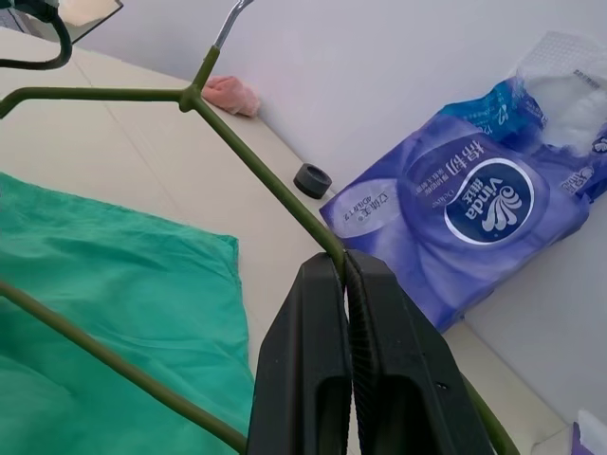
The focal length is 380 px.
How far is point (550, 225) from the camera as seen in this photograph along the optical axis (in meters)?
0.451

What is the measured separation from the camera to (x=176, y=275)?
1.076 feet

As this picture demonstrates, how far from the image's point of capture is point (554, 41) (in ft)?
1.701

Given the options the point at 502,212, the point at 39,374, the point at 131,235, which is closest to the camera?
the point at 39,374

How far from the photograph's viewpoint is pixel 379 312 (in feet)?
0.232

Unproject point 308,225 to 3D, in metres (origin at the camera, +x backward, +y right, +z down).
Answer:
(-0.109, 0.002, -0.001)

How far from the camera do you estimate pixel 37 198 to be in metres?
0.305

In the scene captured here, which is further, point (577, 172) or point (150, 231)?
point (577, 172)

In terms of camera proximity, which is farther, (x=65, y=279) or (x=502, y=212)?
(x=502, y=212)

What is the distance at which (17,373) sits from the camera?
196mm

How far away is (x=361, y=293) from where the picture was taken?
0.076 meters

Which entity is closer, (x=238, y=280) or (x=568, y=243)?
(x=238, y=280)

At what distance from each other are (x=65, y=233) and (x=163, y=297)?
0.302 ft

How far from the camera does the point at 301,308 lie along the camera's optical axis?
7.2 centimetres

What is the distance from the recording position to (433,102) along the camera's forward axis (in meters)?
0.628

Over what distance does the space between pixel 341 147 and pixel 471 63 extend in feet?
0.848

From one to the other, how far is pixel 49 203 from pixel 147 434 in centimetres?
21.0

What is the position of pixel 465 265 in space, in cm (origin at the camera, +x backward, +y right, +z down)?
(-46.4, 20.3, 4.6)

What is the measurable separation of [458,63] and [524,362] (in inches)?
18.76

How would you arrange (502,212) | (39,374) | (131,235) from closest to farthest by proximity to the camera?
(39,374) < (131,235) < (502,212)

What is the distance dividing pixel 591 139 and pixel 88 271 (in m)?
0.598

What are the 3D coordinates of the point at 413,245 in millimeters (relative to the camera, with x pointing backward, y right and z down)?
(-493, 147, 22)

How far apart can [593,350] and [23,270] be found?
65.3 centimetres
